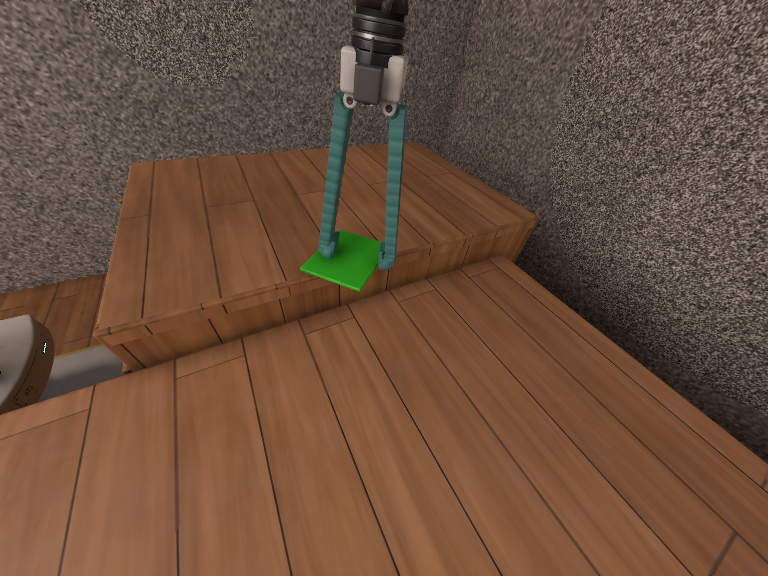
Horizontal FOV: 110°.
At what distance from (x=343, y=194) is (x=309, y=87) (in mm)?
1132

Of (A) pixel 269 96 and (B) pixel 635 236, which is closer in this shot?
(B) pixel 635 236

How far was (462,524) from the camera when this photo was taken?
36.0 centimetres

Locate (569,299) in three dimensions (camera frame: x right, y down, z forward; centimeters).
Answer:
(108.8, 6.7, 159.5)

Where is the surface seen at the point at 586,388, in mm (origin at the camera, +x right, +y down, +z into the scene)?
(387, 192, 520)

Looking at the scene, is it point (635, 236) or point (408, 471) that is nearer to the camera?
point (408, 471)

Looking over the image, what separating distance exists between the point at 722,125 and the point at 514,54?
100.7 centimetres

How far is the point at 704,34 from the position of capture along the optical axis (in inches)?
36.58

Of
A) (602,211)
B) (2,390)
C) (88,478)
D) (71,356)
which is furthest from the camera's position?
(602,211)

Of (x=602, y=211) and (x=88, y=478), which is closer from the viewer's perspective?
(x=88, y=478)

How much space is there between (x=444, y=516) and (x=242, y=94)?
1815 millimetres

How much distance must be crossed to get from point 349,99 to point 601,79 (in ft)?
4.83

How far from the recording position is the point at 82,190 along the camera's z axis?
4.344 ft

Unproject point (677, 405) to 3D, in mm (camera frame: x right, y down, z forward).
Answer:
(552, 221, 512)

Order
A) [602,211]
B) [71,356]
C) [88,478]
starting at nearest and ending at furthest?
1. [88,478]
2. [71,356]
3. [602,211]

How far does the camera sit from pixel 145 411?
0.42 metres

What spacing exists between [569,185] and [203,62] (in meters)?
1.87

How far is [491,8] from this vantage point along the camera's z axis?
1.53m

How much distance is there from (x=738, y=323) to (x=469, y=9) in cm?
205.4

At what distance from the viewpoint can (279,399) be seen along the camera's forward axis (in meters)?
0.45

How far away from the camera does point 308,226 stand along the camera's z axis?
643 millimetres

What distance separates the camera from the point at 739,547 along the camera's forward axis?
1.213ft

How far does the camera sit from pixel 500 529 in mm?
360
